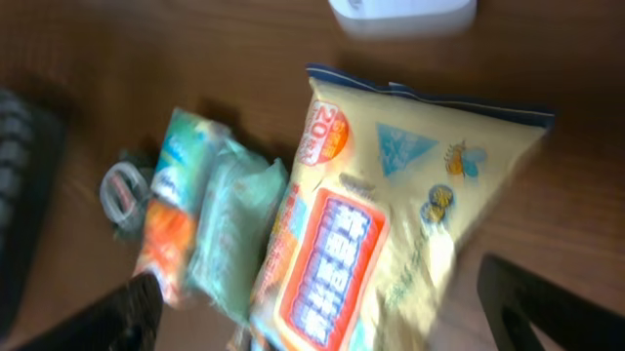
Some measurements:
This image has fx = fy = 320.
[INFO] range the surface at 197,185 to the surface at 547,328: 22.9 cm
[INFO] range the surface at 185,302 to the surface at 301,294: 15.1 cm
[INFO] range the surface at 601,83 to the surface at 450,286: 13.3 cm
[INFO] the surface at 197,185 vs the surface at 601,83 closest: the surface at 601,83
[INFO] the surface at 301,294 distance from viewpoint: 17.8 cm
[INFO] farther from lens, the surface at 450,286 or the surface at 547,328: the surface at 450,286
[INFO] farther from lens, the surface at 420,333 or the surface at 185,302: the surface at 185,302
